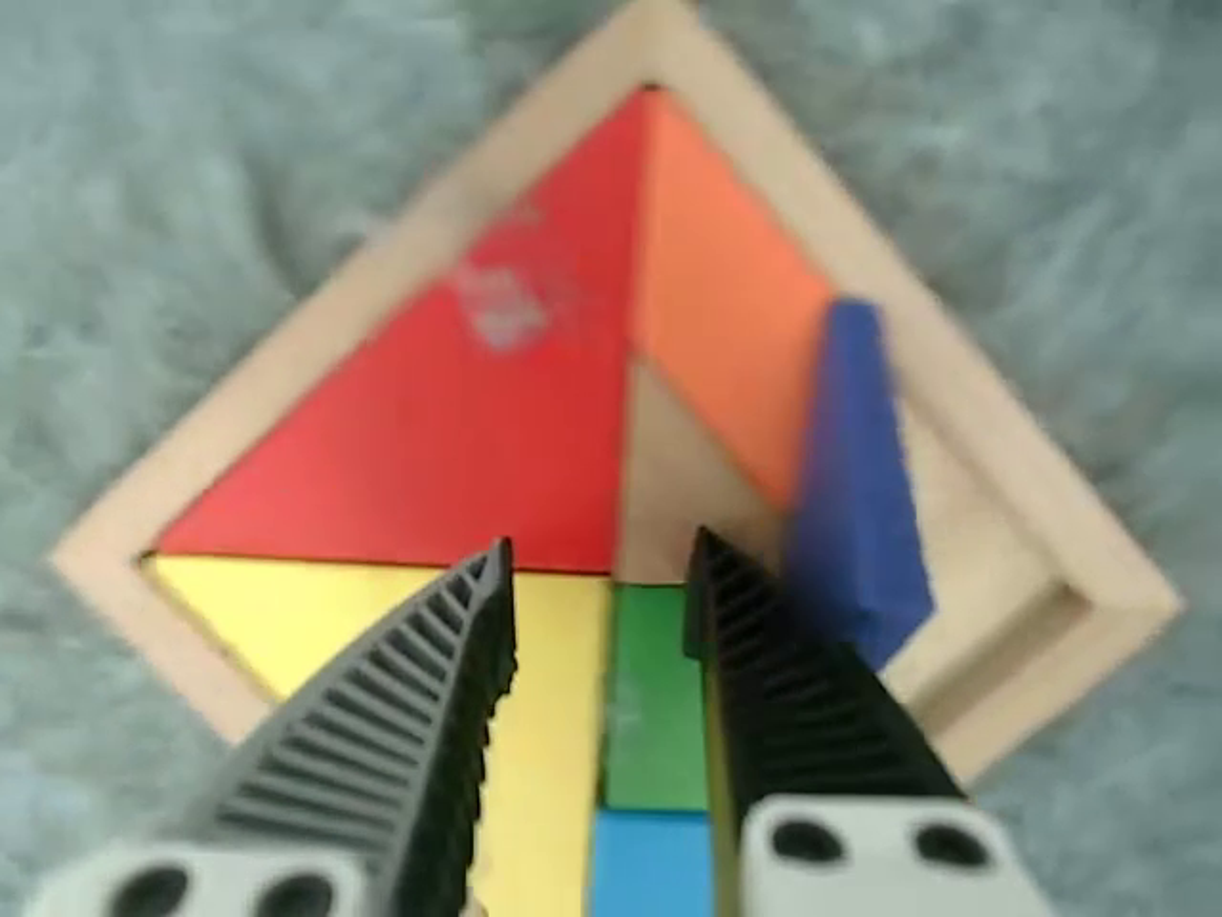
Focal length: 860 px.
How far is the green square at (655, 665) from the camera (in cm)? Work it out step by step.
Actual size ≈ 3.5 cm
Edge pixels: (655, 587), (655, 810)
Apparent size = 810 - 587 = 223 px
Distance = focal length · actual size / apparent size = 860 · 3.5 / 223 = 13.5 cm
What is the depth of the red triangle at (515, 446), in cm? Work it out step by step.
Actual size ≈ 4.7 cm
Edge pixels: (395, 316), (614, 553)
Apparent size = √((614 - 395)² + (553 - 316)²) = 323 px
Distance = focal length · actual size / apparent size = 860 · 4.7 / 323 = 12.5 cm
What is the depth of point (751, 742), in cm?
8.8
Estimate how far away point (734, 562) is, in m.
0.12
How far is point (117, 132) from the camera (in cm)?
13.0
